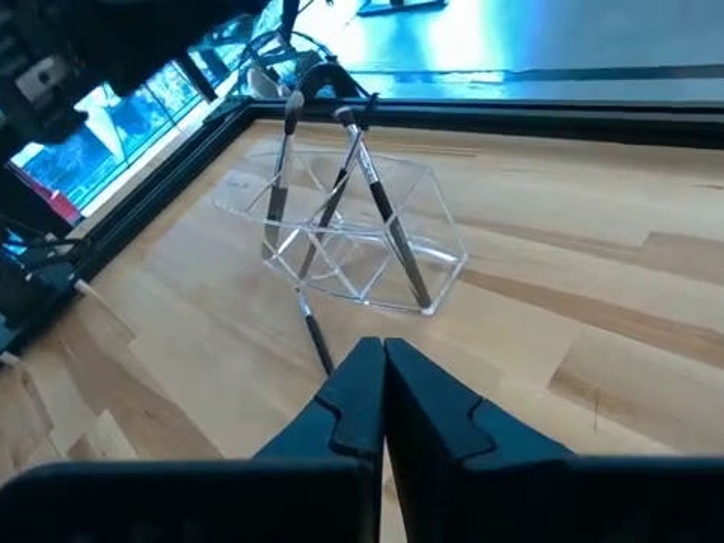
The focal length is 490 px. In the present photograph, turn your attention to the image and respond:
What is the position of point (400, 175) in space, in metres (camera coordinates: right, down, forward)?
(0.033, -0.083, 0.427)

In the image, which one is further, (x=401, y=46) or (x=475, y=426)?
(x=401, y=46)

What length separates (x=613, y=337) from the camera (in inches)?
9.97

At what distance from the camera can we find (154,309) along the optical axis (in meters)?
0.461

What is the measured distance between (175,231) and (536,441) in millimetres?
544

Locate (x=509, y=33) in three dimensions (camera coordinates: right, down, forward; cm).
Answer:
(67.4, -109.4, 228.5)

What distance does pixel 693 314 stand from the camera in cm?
24.3

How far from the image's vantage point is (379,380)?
0.082 metres

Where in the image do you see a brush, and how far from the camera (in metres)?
(371,183), 0.311 metres

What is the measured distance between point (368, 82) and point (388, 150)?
2346 mm

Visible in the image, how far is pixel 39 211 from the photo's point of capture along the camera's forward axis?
89.3cm

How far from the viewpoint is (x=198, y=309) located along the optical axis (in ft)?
1.408

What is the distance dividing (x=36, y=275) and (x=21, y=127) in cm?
39.4

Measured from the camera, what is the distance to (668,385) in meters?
0.227

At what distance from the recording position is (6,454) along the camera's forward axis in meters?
0.415

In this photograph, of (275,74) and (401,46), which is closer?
(275,74)

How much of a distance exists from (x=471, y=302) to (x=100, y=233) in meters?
0.499
